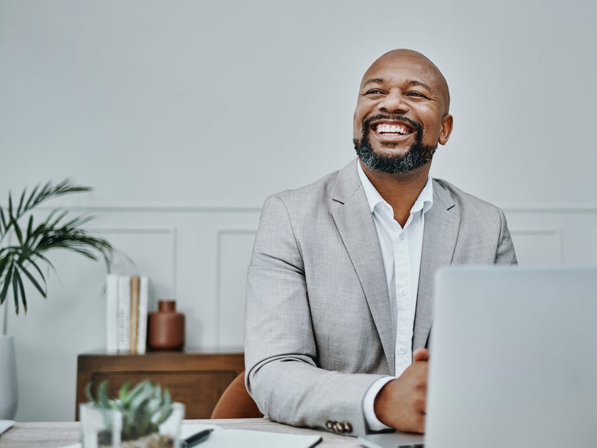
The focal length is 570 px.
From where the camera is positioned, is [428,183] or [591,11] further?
[591,11]

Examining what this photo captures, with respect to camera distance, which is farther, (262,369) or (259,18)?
(259,18)

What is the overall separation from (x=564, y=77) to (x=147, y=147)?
2.07m

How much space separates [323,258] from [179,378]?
3.62 feet

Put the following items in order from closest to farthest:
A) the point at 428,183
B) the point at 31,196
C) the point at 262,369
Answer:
1. the point at 262,369
2. the point at 428,183
3. the point at 31,196

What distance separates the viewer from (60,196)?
2.58m

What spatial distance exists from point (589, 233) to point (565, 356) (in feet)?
8.03

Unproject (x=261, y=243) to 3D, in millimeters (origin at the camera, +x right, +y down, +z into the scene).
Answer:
(-94, 50, 1434)

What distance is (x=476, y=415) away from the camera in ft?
1.95

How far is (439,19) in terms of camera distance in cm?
281

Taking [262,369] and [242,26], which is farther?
[242,26]

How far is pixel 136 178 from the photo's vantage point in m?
2.64

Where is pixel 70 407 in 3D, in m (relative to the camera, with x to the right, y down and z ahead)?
(-1.02, 0.82, 2.55)

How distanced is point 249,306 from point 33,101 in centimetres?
189

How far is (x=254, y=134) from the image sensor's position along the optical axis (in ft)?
8.86

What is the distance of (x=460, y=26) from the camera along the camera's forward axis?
2.81m

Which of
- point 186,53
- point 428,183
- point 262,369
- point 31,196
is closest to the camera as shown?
point 262,369

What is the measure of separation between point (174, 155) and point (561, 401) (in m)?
2.28

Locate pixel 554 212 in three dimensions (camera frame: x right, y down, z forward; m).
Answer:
(1.25, -0.05, 2.75)

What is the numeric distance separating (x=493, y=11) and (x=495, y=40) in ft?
0.50

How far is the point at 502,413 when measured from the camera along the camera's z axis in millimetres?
598

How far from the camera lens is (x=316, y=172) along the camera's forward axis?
8.88 ft

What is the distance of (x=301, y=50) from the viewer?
9.02 feet
